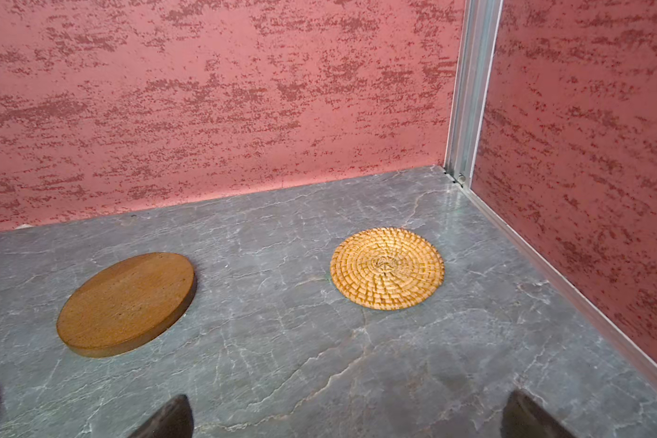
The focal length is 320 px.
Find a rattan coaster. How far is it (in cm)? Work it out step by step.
Location: (387, 267)
Edge pixels: (330, 268), (444, 268)
Span in the image = 444 - 330 = 114 px
True span ≈ 10.7 cm
Depth = focal length × true span / span in the image = 320 × 10.7 / 114 = 30.0 cm
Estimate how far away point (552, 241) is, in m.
0.36
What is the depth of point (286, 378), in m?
0.23
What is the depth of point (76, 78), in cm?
35.8
